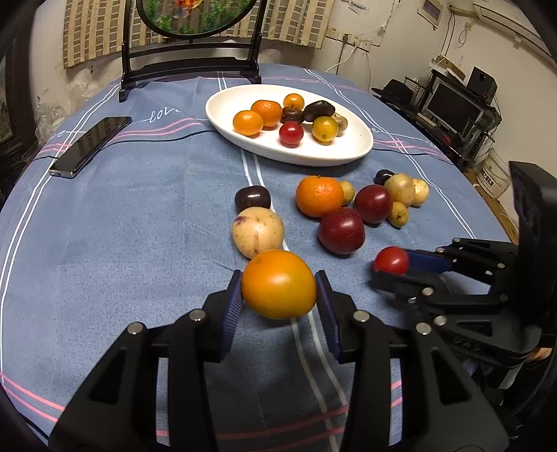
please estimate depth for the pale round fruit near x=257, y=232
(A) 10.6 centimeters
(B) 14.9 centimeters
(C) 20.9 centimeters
(B)
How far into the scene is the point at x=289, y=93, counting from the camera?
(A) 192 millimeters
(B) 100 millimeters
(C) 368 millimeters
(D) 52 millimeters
(C)
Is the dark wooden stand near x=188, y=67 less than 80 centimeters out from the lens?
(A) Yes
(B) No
(A)
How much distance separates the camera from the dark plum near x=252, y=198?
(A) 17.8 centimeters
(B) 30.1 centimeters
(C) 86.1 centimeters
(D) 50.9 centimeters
(A)
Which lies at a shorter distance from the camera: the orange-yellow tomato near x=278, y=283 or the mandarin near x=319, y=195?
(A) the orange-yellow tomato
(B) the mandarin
(A)
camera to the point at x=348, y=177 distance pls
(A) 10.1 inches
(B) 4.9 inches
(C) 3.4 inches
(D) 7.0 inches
(A)
